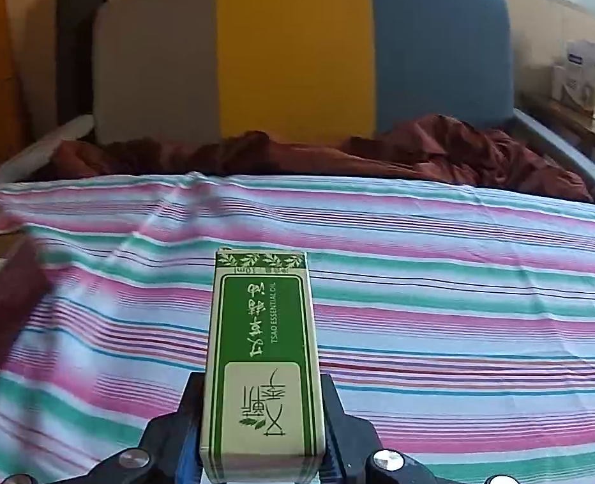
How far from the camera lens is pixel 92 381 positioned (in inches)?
7.88

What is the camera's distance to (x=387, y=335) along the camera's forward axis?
0.241 m

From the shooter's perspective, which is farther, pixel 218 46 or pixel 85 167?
pixel 218 46

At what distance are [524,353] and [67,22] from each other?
4.369ft

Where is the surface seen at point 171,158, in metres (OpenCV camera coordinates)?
(-0.181, -0.125, 0.545)

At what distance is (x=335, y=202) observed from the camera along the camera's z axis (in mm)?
395

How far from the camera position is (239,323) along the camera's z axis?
0.109m

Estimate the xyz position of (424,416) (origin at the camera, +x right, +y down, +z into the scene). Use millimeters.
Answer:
(70, 91, 187)

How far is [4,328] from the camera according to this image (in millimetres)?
205

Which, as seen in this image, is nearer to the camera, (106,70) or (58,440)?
(58,440)

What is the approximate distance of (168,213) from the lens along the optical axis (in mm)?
381

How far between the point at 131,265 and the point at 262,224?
12.0 centimetres

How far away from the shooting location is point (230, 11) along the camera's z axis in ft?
2.777

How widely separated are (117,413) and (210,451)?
13.1 centimetres

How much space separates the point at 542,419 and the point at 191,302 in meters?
0.242

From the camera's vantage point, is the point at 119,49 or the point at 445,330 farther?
the point at 119,49

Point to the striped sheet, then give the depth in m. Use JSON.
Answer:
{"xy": [516, 314], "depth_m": 0.260}

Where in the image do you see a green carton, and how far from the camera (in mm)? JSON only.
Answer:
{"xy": [260, 365], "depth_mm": 99}

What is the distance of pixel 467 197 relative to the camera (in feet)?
1.382
